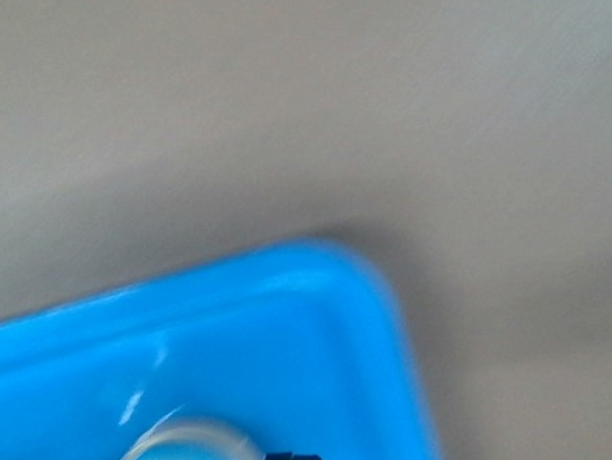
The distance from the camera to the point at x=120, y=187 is 252 millimetres.
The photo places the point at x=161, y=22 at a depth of 241 millimetres.
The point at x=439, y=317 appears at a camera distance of 244 millimetres.
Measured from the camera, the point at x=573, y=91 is 226 millimetres away.
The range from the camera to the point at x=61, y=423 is 269 millimetres.
